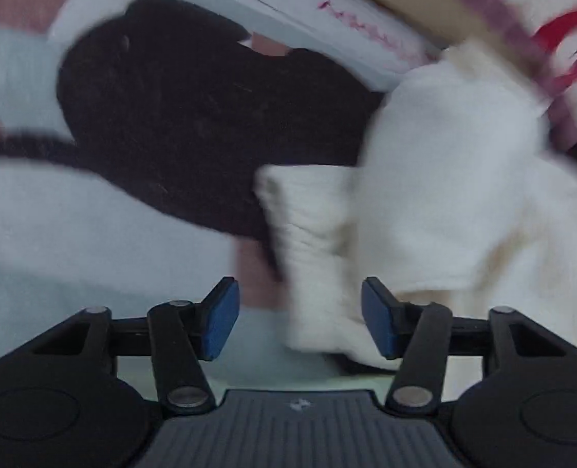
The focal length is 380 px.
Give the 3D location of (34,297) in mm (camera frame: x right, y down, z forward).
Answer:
(-110, 30, 139)

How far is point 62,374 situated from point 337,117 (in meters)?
0.261

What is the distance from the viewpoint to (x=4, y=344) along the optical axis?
0.126 m

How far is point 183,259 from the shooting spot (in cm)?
18.7

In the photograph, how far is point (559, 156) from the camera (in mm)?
595

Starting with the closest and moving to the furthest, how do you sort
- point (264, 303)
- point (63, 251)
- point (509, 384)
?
point (509, 384) → point (63, 251) → point (264, 303)

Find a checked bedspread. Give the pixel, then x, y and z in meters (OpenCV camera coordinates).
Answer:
(11,49), at (-0.158, -0.099, 0.155)

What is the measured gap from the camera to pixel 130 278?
0.550ft

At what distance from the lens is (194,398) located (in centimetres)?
6.4

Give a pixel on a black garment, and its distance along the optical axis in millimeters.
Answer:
(190, 121), 214 millimeters

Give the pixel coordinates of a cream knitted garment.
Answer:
[437, 198]

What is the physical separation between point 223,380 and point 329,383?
0.208 ft

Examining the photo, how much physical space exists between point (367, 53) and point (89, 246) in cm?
29.6

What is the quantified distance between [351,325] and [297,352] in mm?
34

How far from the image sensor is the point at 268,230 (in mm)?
221

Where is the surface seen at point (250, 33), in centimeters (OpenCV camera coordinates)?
(-2.9, -15.0, 25.9)

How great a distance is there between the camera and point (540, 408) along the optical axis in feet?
0.172

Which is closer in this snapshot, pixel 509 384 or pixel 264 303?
pixel 509 384

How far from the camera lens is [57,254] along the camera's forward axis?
0.494 feet

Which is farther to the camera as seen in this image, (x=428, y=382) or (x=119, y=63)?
(x=119, y=63)
